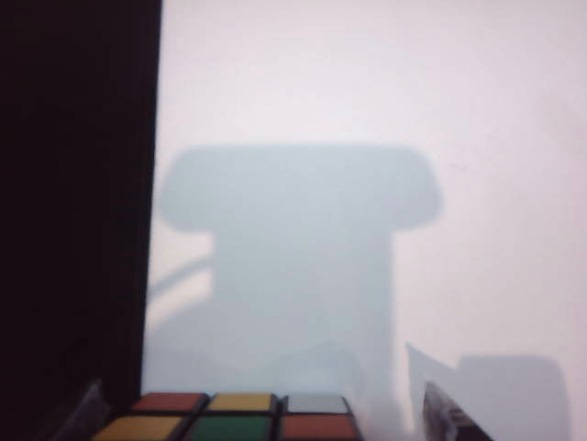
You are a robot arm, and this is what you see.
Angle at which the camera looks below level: 82 degrees
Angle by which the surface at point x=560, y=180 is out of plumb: 90 degrees
